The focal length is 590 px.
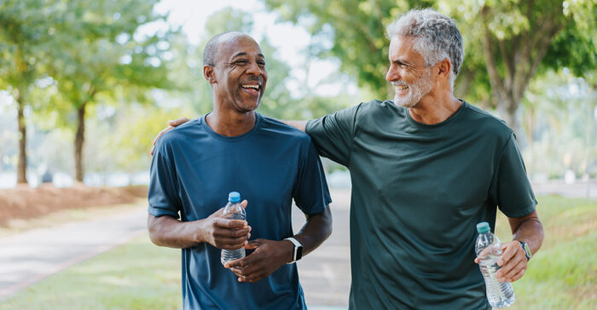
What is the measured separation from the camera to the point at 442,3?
11797mm

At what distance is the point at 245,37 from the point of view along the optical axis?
3.08 meters

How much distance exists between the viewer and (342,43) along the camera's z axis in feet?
73.5

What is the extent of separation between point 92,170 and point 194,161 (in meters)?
48.6

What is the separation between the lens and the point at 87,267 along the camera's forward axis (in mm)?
10453

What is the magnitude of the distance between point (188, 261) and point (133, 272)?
7.47m

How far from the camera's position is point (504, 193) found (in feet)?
9.38

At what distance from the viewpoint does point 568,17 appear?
540 inches

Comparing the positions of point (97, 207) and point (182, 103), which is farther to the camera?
point (182, 103)

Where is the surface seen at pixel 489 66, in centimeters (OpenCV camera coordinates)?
(483, -226, 1504)

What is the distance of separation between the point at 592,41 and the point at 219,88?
10727 mm

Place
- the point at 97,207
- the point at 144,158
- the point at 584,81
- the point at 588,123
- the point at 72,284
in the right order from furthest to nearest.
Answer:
the point at 144,158 → the point at 588,123 → the point at 97,207 → the point at 584,81 → the point at 72,284

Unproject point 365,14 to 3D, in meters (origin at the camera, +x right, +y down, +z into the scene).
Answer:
(2.33, -4.92, 20.69)

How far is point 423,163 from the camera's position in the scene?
2922 mm

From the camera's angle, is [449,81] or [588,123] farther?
[588,123]

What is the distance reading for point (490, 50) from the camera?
48.2ft

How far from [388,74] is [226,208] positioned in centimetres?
105

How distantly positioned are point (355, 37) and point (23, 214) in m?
12.4

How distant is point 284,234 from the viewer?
3.07 metres

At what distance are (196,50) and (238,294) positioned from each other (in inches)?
1831

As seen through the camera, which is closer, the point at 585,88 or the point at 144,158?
the point at 585,88

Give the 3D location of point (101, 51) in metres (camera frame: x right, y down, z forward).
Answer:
(-6.77, -3.55, 20.38)

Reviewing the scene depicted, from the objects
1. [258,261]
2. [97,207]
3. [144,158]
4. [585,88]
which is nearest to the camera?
[258,261]
